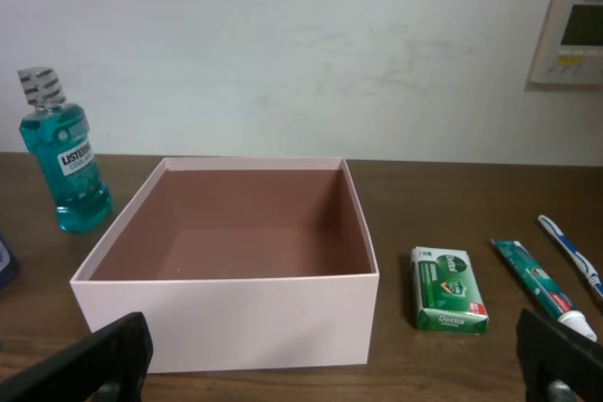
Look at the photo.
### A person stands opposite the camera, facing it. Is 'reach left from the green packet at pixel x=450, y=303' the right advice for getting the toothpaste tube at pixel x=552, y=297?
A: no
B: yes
B

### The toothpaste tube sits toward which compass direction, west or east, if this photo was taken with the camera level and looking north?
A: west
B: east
B

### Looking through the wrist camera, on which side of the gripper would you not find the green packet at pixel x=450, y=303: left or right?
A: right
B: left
B

